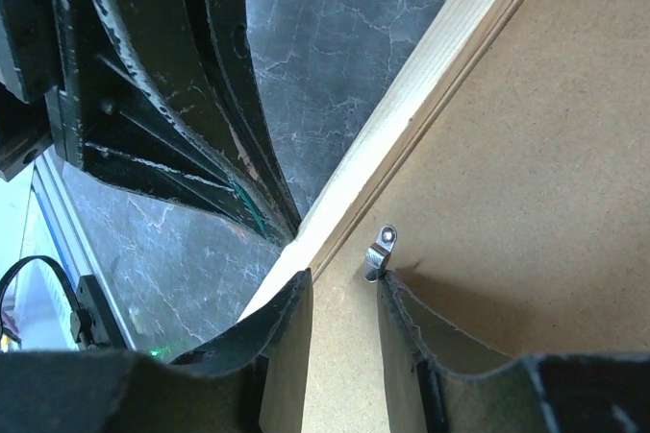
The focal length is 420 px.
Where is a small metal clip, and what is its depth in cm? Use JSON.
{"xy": [381, 252], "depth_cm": 15.4}
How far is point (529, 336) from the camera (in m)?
0.125
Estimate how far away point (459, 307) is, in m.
0.138
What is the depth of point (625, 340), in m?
0.110
